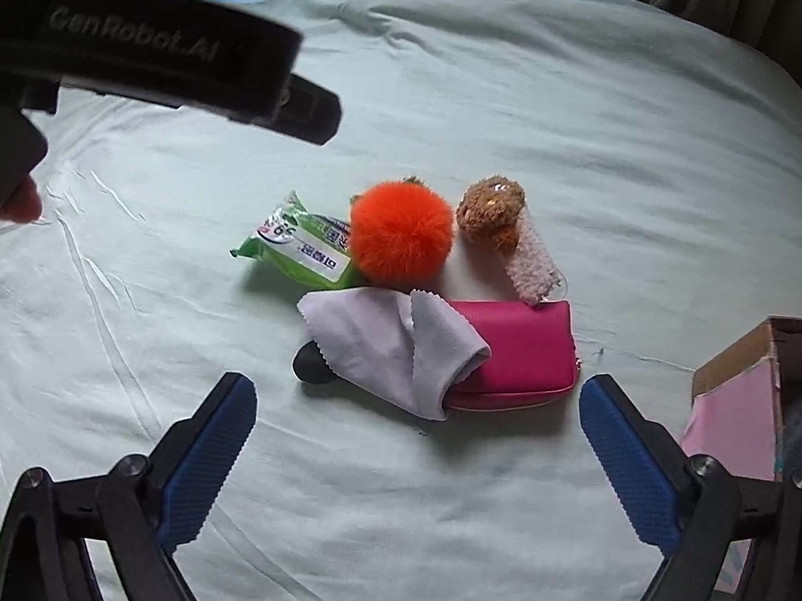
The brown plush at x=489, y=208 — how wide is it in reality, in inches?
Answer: 1.8 in
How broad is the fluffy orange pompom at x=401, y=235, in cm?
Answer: 7.0 cm
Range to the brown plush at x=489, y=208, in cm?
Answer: 29.2 cm
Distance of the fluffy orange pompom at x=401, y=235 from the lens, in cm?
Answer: 26.4 cm
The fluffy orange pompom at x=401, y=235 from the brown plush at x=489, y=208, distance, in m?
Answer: 0.072 m
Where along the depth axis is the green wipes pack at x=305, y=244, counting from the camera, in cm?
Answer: 29.2 cm
